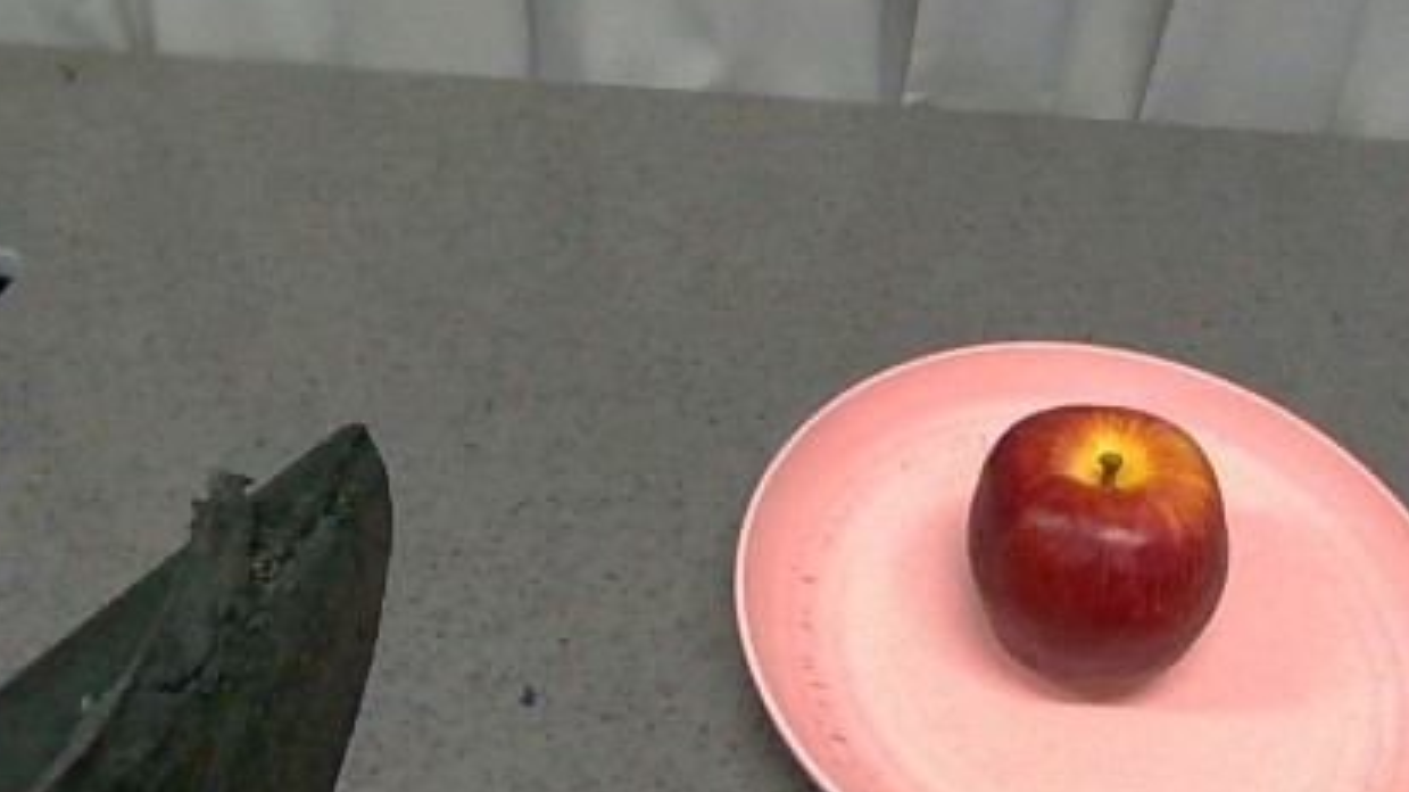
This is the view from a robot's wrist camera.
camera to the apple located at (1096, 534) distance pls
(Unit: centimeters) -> Measured from the camera, the apple located at (1096, 534) is 38.0 centimeters away.
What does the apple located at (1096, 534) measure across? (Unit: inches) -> The width of the apple located at (1096, 534) is 2.9 inches.
